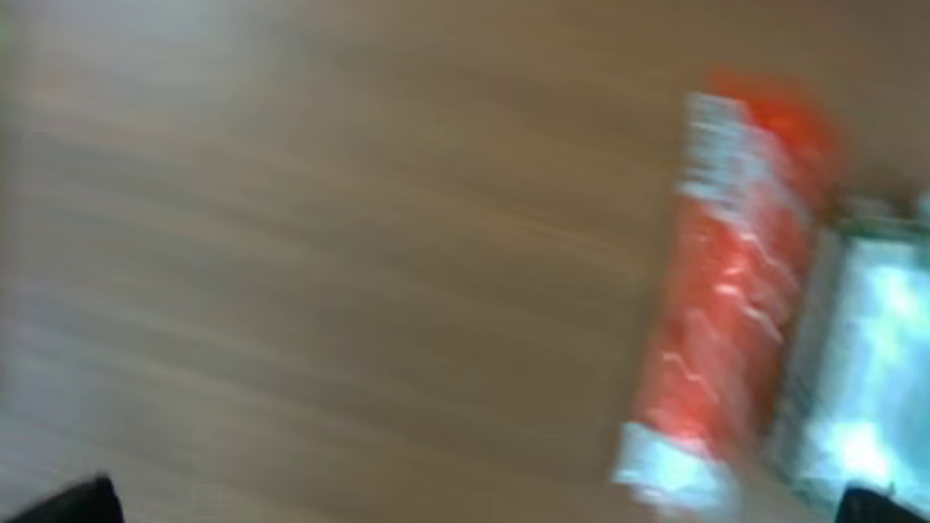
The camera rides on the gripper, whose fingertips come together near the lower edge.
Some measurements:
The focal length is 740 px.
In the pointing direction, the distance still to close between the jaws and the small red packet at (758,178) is 0.163 m.
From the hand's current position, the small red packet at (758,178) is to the right.
